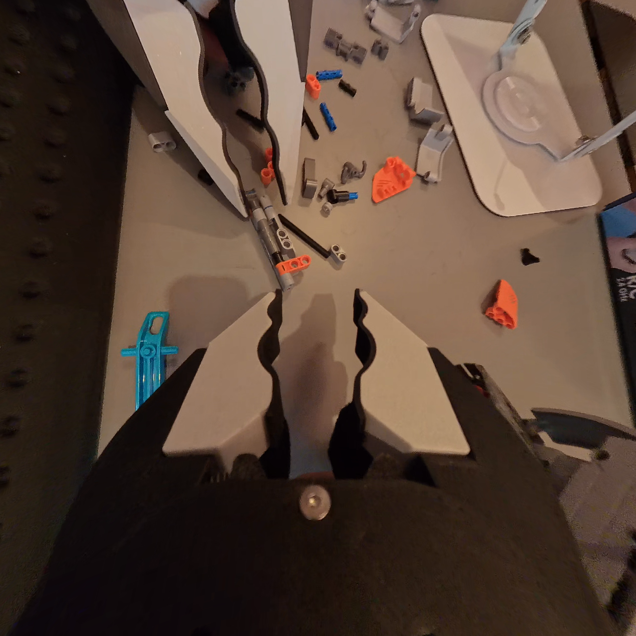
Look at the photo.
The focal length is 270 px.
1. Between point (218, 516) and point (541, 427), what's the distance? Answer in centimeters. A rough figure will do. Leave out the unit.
19
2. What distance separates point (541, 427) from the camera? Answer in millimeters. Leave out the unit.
161
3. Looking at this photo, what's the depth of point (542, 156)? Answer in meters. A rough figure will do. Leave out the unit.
0.27
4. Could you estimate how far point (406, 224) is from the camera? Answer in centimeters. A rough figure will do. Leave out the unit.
22
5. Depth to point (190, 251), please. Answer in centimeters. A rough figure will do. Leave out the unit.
18
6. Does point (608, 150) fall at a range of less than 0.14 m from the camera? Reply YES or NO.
NO
